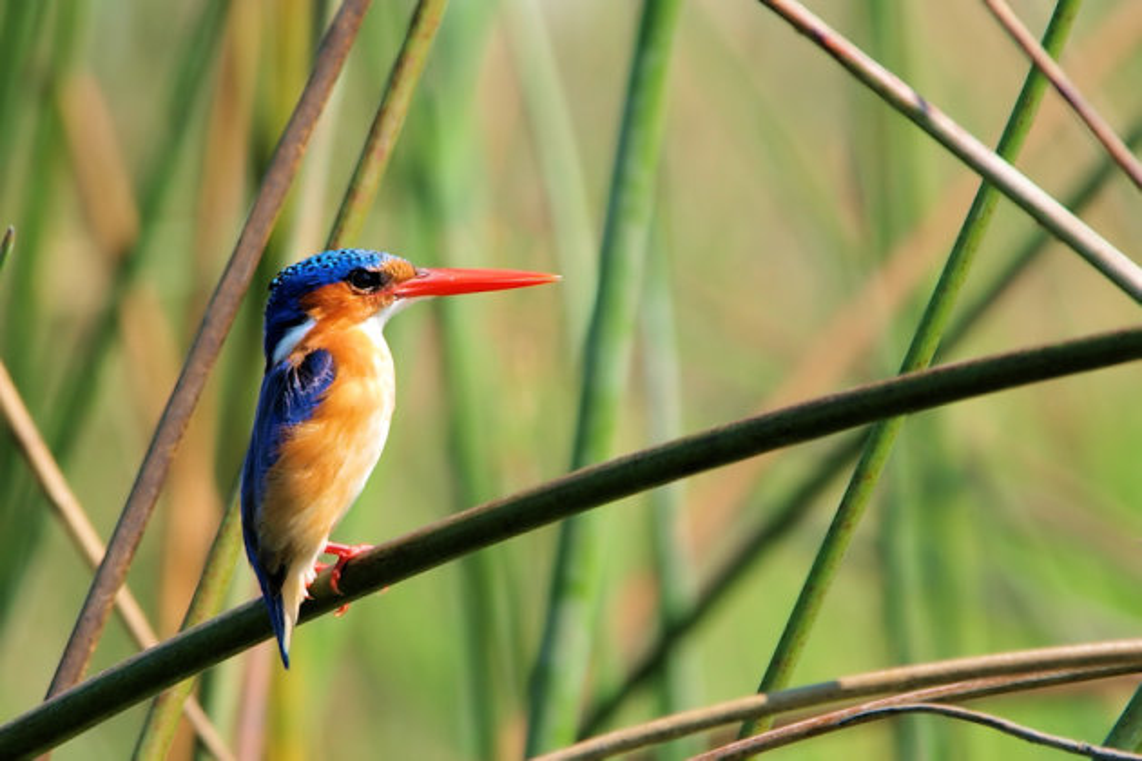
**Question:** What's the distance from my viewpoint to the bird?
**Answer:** I'd say 48.4 centimetres.

